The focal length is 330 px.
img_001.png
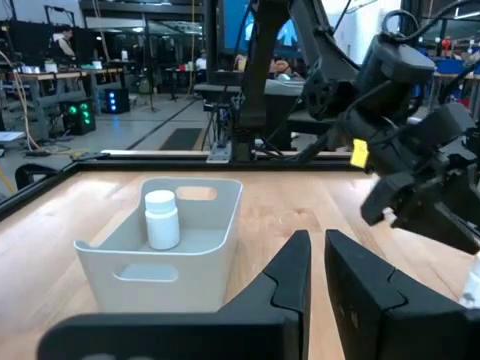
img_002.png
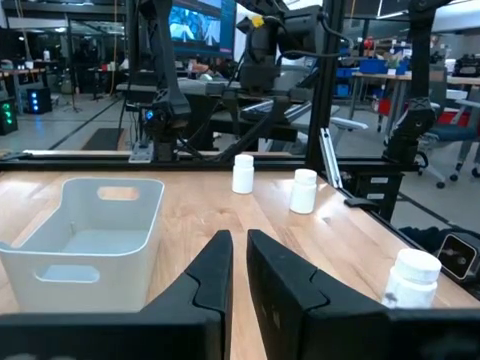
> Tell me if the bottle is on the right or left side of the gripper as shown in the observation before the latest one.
left
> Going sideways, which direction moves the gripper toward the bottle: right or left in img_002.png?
right
